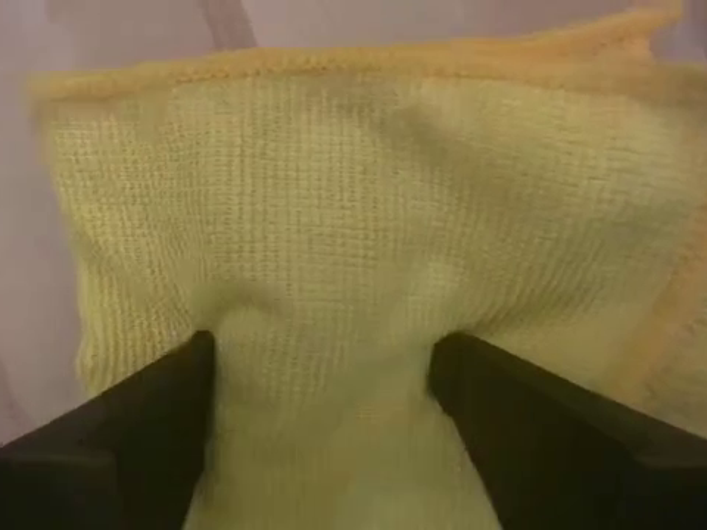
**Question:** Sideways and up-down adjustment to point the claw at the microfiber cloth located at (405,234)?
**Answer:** 1 cm to the right / 3 cm up

